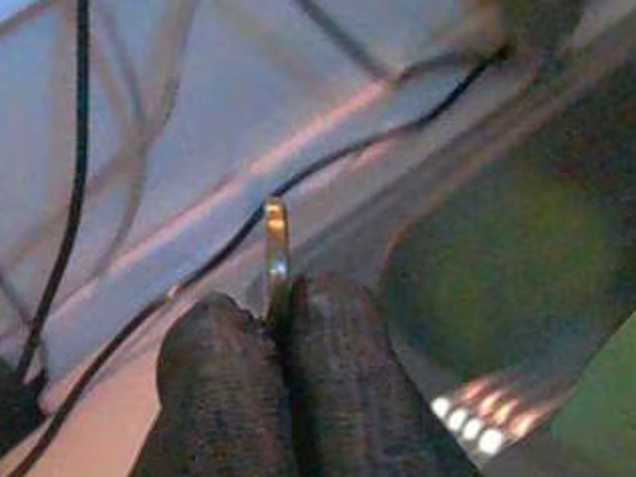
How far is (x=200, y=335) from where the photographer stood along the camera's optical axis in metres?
0.08

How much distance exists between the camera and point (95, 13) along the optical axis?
1.495ft

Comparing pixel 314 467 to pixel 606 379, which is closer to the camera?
pixel 314 467

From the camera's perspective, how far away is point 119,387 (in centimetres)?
46.2

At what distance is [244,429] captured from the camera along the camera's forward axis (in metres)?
0.07

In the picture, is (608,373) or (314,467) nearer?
(314,467)

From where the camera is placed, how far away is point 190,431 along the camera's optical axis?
0.07m

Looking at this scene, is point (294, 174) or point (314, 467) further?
point (294, 174)

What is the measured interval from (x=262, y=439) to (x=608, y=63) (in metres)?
0.52

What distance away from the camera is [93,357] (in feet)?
1.63

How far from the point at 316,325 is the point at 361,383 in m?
0.01

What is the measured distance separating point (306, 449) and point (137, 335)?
0.44 meters

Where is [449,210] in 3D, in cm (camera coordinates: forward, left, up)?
(50.2, -7.7, 1.6)

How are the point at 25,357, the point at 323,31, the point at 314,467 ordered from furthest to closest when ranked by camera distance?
the point at 323,31 → the point at 25,357 → the point at 314,467

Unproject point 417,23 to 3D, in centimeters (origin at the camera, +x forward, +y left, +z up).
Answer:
(56.6, -6.5, 14.3)

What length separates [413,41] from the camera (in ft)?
1.87

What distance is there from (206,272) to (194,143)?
8.3 centimetres

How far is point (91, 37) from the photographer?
45.6 cm

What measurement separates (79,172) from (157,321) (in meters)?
0.12

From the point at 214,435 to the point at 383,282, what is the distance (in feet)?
1.28

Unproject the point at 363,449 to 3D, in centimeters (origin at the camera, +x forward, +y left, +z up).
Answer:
(6.7, -0.4, -1.7)

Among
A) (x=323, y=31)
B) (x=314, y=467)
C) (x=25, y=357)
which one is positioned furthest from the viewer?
(x=323, y=31)

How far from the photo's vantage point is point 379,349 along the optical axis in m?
0.08
